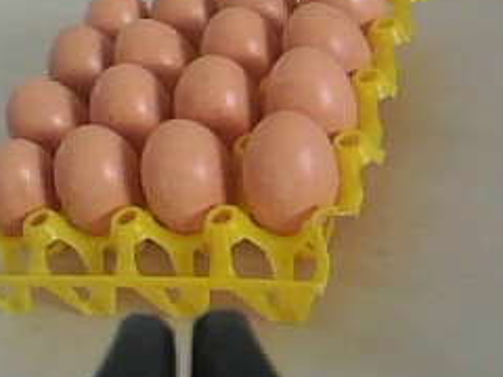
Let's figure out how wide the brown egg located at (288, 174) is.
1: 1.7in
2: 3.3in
1: 1.7in
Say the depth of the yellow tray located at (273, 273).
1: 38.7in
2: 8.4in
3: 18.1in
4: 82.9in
3: 18.1in
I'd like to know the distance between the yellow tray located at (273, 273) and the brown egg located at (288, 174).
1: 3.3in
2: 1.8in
2: 1.8in
